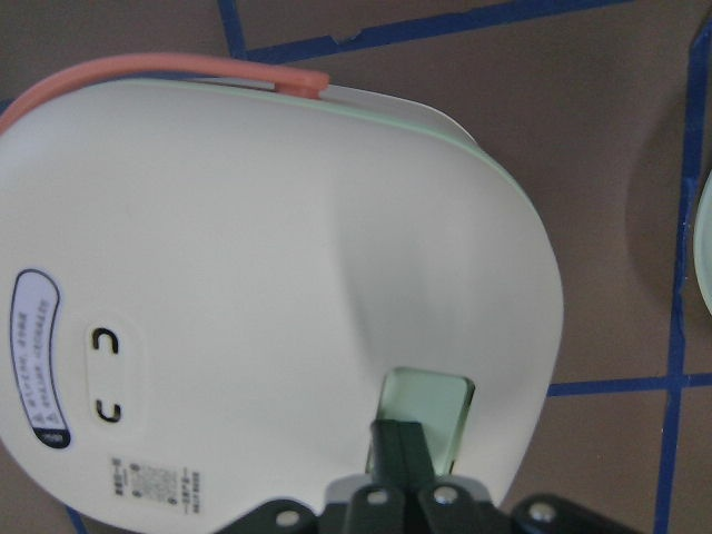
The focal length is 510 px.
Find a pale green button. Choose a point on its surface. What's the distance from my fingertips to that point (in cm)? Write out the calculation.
Where the fingertips would meet: at (397, 456), depth ≈ 16.0 cm
Pale green button: at (435, 403), depth ≈ 14.7 cm
Forward = object depth - fingertip depth = 14.7 - 16.0 = -1.3 cm
Right of the fingertips ≈ 1.0 cm
Down from the fingertips ≈ -2.0 cm
Distance = sqrt(forward^2 + right^2 + down^2) = sqrt((-1.3)^2 + 1.0^2 + (-2.0)^2) = 2.6 cm
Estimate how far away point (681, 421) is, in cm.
35.0
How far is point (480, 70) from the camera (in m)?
0.280
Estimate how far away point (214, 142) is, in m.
0.135
